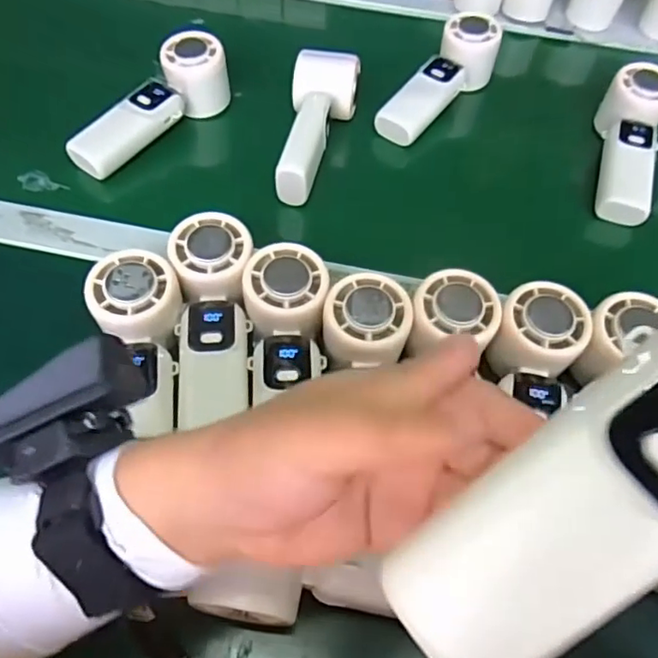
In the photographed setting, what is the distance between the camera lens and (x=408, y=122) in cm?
52.4

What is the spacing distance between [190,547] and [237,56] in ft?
2.529

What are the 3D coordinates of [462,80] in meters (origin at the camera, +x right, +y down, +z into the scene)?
(0.128, -0.239, 0.559)

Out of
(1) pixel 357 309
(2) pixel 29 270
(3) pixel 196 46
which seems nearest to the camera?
(1) pixel 357 309

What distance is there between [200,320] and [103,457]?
0.535 feet

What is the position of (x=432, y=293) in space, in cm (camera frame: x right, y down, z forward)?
(6.6, -2.3, 37.0)

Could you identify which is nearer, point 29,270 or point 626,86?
point 626,86

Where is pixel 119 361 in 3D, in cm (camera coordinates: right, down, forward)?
(-8.2, 1.3, 22.8)

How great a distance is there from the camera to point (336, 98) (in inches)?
20.46

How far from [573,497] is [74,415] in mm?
172

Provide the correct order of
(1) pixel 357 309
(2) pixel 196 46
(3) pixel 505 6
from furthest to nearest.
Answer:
(3) pixel 505 6
(2) pixel 196 46
(1) pixel 357 309

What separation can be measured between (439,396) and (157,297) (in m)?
0.236

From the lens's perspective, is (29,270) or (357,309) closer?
(357,309)

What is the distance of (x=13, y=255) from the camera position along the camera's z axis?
23.25 inches

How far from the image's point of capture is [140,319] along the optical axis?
35.9cm

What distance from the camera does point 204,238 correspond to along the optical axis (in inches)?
15.16

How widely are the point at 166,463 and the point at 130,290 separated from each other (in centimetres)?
18.3

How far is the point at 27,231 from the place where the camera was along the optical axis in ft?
1.490

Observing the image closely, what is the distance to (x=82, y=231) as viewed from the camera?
45.4 centimetres

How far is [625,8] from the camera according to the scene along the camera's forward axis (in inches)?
26.76

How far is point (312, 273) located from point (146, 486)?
7.85 inches

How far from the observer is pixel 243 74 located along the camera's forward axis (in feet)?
2.729

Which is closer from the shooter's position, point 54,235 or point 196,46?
point 54,235
